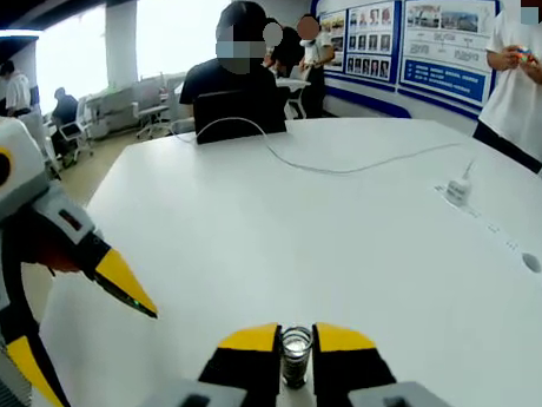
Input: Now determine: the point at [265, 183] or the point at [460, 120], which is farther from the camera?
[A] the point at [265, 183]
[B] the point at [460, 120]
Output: B
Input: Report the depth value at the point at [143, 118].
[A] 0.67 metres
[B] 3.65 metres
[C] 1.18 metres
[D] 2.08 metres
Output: B
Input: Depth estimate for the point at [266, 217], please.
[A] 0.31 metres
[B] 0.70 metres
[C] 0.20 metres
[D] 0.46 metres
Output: A
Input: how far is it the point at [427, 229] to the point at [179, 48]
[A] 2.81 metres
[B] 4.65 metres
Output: B
